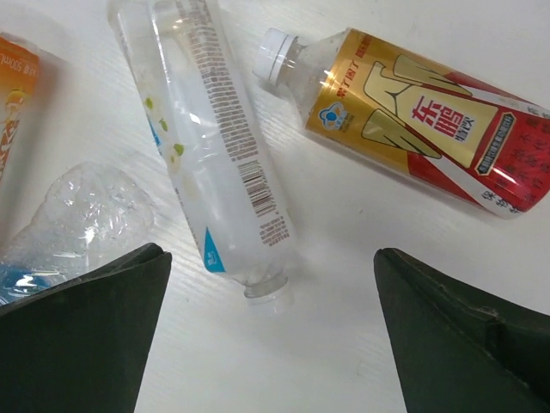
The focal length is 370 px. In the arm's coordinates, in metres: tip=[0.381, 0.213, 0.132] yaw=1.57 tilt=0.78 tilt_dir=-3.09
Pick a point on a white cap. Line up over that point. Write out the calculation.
White cap: at (278, 40)
Spot straight below the gripper: (276, 226)
Offset right in the image ≈ -0.001 m
Offset up in the image ≈ 0.106 m
Image right, in the arm's axes = (cos(yaw), sin(yaw)) = (cos(1.57), sin(1.57)) = (0.001, 1.000)
Image up, in the arm's axes = (-sin(yaw), cos(yaw)) = (-1.000, 0.001)
Move = offset right · image right + offset up · image up = -0.001 · (0.001, 1.000) + 0.106 · (-1.000, 0.001) = (-0.106, -0.001) m
New position = tip + move = (0.381, 0.213) + (-0.106, -0.001) = (0.275, 0.212) m
Length of the move = √((-0.106)² + (-0.001)²) = 0.106 m
Lined up before the move (within 0.02 m)? 0.106 ≥ 0.02, so no
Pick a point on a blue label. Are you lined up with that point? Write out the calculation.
Blue label: at (211, 258)
Spot straight below the gripper: (276, 226)
Offset right in the image ≈ -0.037 m
Offset up in the image ≈ -0.020 m
Image right, in the arm's axes = (cos(yaw), sin(yaw)) = (cos(1.57), sin(1.57)) = (0.001, 1.000)
Image up, in the arm's axes = (-sin(yaw), cos(yaw)) = (-1.000, 0.001)
Move = offset right · image right + offset up · image up = -0.037 · (0.001, 1.000) + (-0.020) · (-1.000, 0.001) = (0.020, -0.037) m
New position = tip + move = (0.381, 0.213) + (0.020, -0.037) = (0.401, 0.176) m
Length of the move = √(0.020² + (-0.037)²) = 0.042 m
Lined up (within 0.02 m)? 0.042 ≥ 0.02, so no
